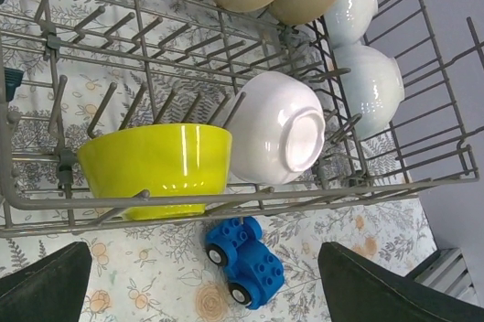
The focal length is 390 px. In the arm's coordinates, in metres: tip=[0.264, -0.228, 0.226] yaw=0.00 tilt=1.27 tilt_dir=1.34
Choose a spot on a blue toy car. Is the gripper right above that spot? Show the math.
Blue toy car: pixel (238, 252)
Where the gripper would land: (54, 287)
Gap right in the picture ≈ 0.170 m
Gap up in the picture ≈ 0.043 m
Picture right, in the arm's axes = (cos(yaw), sin(yaw)) = (cos(0.00), sin(0.00)) = (1.000, 0.000)
Picture up, in the arm's axes = (-sin(yaw), cos(yaw)) = (0.000, 1.000)
Move = gap right × picture right + gap up × picture up = 0.170 × (1.000, 0.000) + 0.043 × (0.000, 1.000) = (0.170, 0.043) m
Target = tip + move = (0.264, -0.228) + (0.170, 0.043) = (0.434, -0.185) m
Length of the move = √(0.170² + 0.043²) = 0.175 m
Lined up (within 0.02 m)? 0.175 ≥ 0.02, so no
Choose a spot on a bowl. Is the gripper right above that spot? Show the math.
Bowl: pixel (166, 159)
Where the gripper would land: (54, 287)
Gap right in the picture ≈ 0.022 m
Gap up in the picture ≈ 0.068 m
Picture right, in the arm's axes = (cos(yaw), sin(yaw)) = (cos(0.00), sin(0.00)) = (1.000, 0.000)
Picture up, in the arm's axes = (-sin(yaw), cos(yaw)) = (0.000, 1.000)
Move = gap right × picture right + gap up × picture up = 0.022 × (1.000, 0.000) + 0.068 × (0.000, 1.000) = (0.022, 0.068) m
Target = tip + move = (0.264, -0.228) + (0.022, 0.068) = (0.286, -0.160) m
Length of the move = √(0.022² + 0.068²) = 0.071 m
Lined up (within 0.02 m)? 0.071 ≥ 0.02, so no
